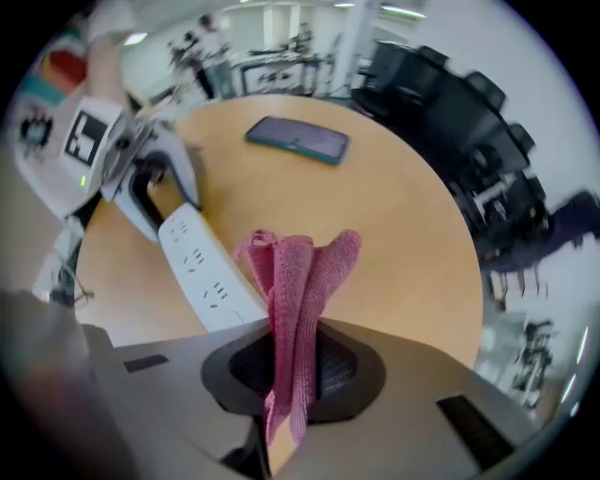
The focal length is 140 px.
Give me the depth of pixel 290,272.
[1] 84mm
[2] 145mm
[1]
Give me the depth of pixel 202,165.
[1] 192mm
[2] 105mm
[1]
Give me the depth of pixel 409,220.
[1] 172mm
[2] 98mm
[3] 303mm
[1]
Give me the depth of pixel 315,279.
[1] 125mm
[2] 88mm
[2]
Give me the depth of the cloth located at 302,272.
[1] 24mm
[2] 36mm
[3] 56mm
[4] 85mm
[4]
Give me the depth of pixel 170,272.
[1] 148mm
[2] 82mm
[1]
